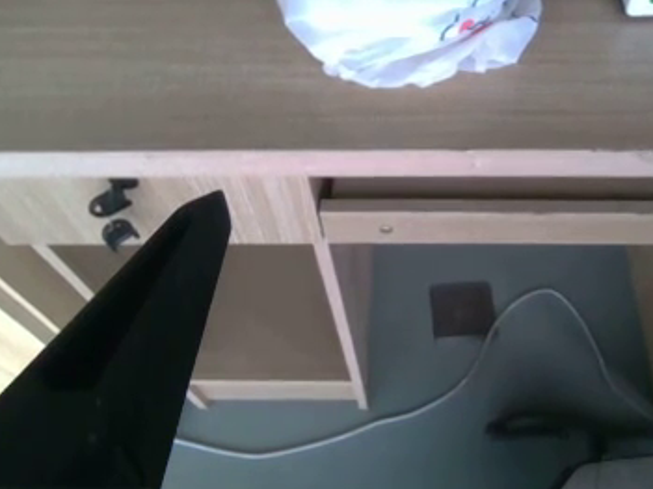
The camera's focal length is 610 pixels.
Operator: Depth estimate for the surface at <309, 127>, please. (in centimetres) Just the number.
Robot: 43.7
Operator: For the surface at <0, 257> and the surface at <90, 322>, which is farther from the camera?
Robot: surface at <0, 257>
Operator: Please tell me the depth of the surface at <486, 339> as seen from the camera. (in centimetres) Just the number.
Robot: 105.8
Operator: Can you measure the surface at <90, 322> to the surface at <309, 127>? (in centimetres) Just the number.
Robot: 35.5
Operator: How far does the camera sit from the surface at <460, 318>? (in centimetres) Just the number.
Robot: 108.5
